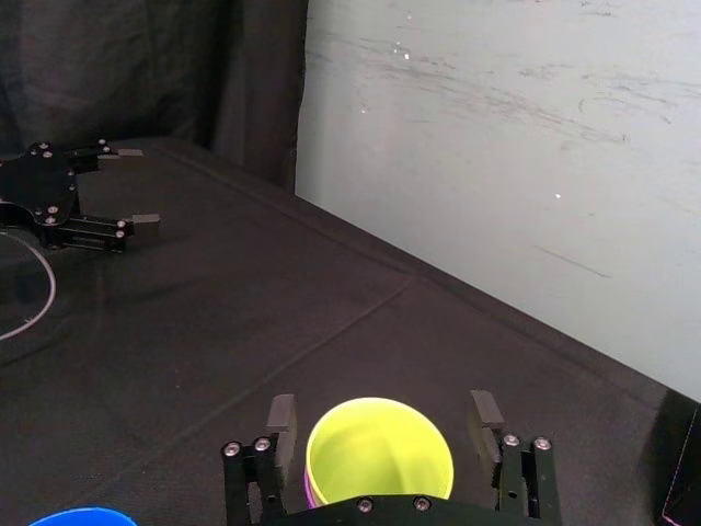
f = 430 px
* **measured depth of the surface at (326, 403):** 32 cm
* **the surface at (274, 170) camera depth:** 84 cm
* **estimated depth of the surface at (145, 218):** 32 cm
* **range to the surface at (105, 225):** 30 cm
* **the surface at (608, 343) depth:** 65 cm
